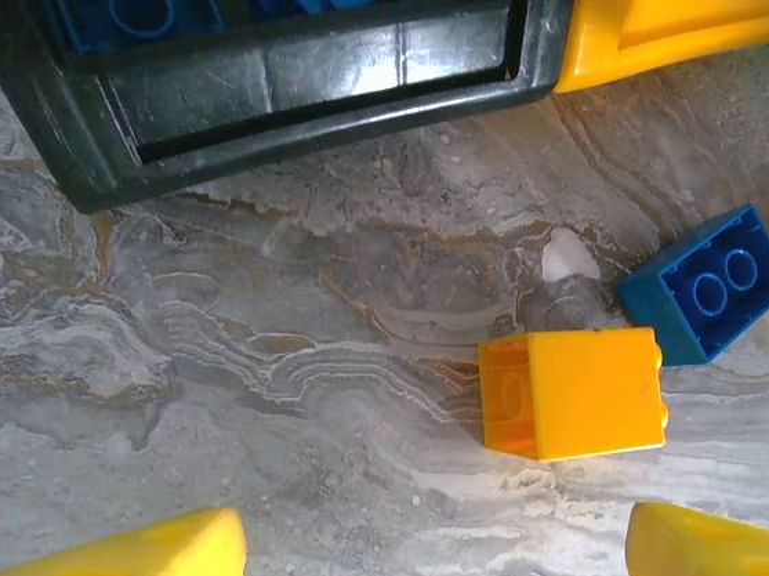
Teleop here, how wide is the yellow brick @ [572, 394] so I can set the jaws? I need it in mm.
32 mm.
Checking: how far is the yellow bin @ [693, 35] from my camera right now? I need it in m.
0.156 m.
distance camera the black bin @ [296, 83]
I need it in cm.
11.5 cm.
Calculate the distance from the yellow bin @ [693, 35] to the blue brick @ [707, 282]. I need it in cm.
7.3 cm.
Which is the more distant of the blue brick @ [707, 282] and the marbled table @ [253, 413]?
The blue brick.
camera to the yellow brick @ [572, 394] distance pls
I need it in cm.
13.5 cm.
